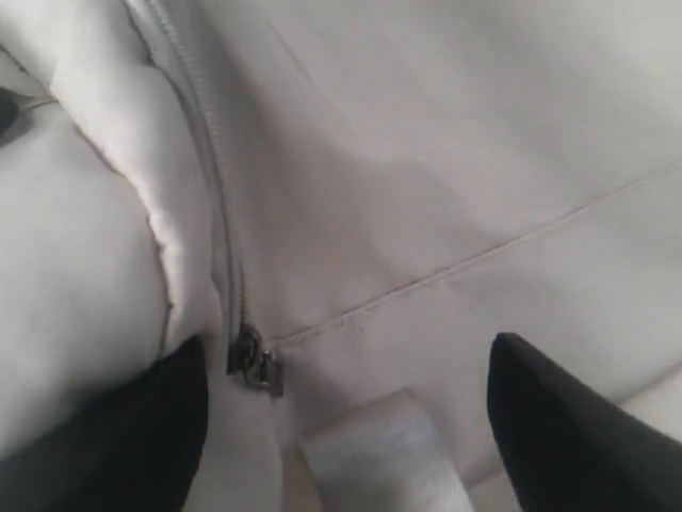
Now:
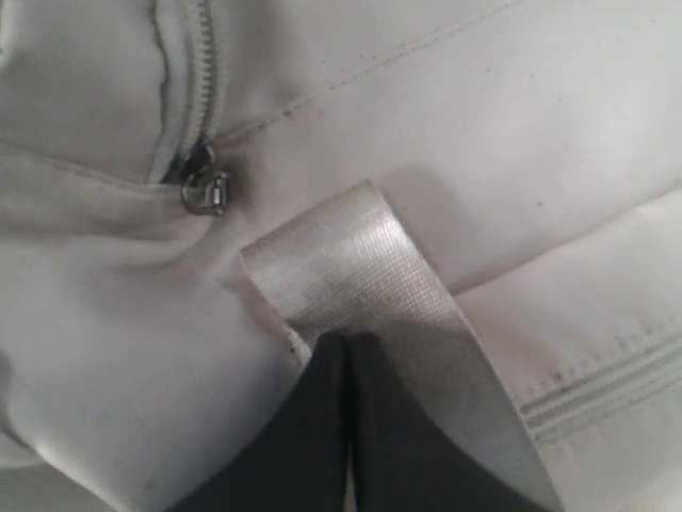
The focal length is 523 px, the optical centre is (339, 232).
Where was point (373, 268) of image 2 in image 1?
out of view
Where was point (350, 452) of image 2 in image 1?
on the gripper
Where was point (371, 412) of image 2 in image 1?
on the gripper
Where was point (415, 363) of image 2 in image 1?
out of view
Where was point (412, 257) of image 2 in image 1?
out of view
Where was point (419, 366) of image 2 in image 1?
out of view
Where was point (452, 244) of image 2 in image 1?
out of view
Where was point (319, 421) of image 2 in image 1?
on the gripper
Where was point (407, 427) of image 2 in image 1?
on the gripper
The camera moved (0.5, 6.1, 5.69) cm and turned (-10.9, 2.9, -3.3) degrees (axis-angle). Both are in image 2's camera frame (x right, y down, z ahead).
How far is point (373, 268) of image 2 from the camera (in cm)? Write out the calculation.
Same point in image 1: out of view, so can't triangulate
Estimated depth ≈ 11.6 cm
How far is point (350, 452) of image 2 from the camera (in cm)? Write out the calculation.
Same point in image 1: it moves with the camera, so can't triangulate
Estimated depth ≈ 9.7 cm
